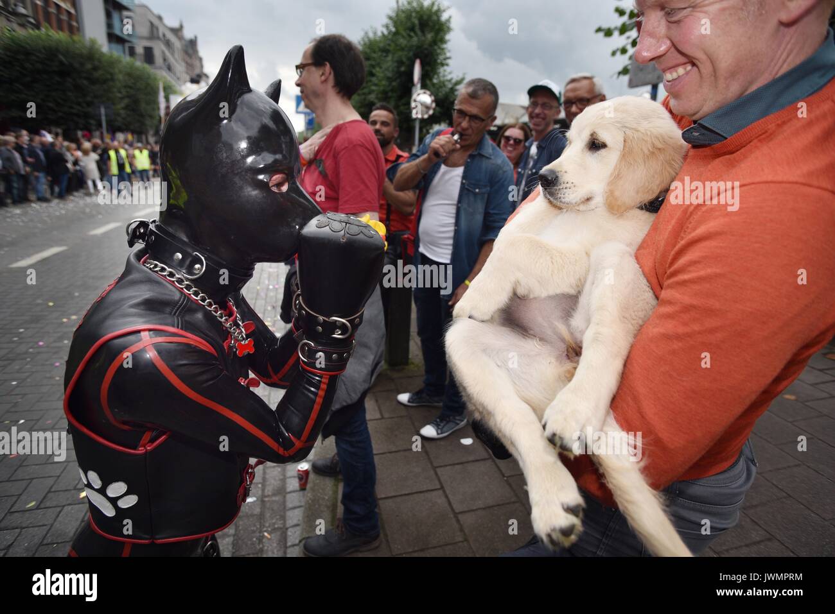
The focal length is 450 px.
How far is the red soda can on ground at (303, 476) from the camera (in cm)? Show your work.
Endpoints: (302, 462), (304, 490)
Physical size ≈ 22.2 cm
Size in pixels = √((304 − 302)² + (490 − 462)²) = 28 px
Depth = focal length × physical size ÷ size in pixels = 450 × 22.2 ÷ 28 = 356.8 cm
